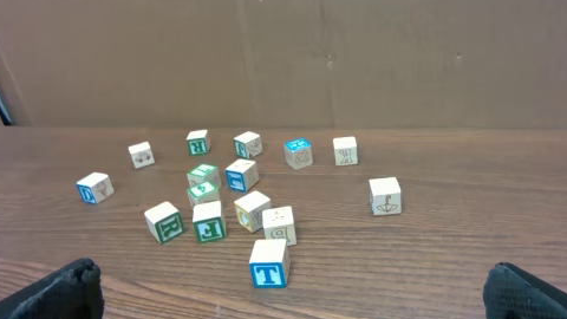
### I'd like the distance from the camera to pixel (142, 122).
About 31.8 inches.

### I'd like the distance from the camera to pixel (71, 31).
About 29.9 inches.

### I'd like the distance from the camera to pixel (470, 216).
About 15.4 inches.

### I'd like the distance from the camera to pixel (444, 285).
About 12.6 inches.

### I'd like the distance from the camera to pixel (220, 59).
About 26.1 inches.

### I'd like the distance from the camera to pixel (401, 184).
About 18.2 inches.

